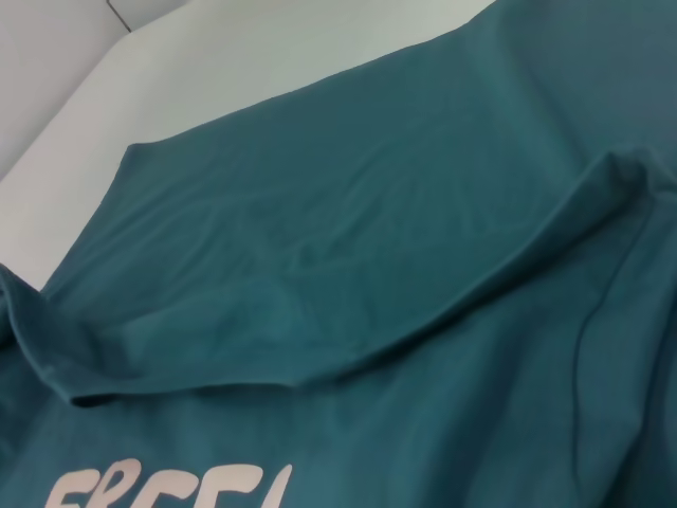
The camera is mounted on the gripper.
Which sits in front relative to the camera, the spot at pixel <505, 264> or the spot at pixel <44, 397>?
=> the spot at pixel <505, 264>
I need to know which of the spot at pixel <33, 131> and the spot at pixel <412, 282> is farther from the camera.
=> the spot at pixel <33, 131>
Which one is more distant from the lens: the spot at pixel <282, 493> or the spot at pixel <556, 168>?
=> the spot at pixel <556, 168>
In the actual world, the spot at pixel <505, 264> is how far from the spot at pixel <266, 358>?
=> 5.5 inches
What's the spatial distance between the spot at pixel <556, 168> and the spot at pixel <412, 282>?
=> 3.8 inches
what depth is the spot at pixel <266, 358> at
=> 13.8 inches
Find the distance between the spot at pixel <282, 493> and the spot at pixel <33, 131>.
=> 33.5 inches
